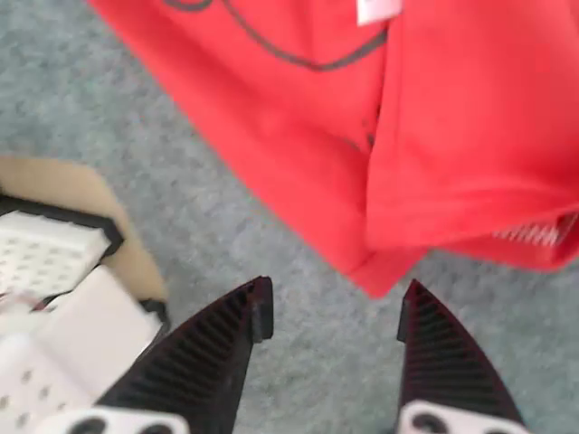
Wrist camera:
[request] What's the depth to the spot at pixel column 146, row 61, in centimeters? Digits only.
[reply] 15.8
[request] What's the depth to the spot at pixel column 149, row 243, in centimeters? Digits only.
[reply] 20.4
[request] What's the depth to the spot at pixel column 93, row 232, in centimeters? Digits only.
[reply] 20.1
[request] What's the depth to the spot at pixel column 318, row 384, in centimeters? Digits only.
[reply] 23.1
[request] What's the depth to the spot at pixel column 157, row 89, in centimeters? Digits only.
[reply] 16.6
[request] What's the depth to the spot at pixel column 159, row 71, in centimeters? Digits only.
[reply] 15.9
